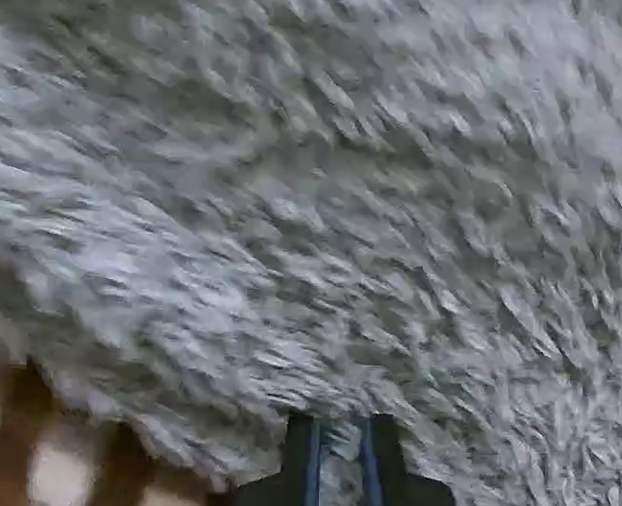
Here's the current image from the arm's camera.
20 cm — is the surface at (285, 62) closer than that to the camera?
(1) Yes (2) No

(1)

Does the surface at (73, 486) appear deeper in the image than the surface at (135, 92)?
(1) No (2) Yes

(2)

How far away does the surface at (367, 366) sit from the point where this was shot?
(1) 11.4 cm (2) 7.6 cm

(1)

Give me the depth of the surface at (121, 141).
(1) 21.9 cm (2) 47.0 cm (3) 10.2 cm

(3)

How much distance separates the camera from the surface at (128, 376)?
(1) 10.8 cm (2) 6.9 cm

(1)

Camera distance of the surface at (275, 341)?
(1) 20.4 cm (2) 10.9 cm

(2)

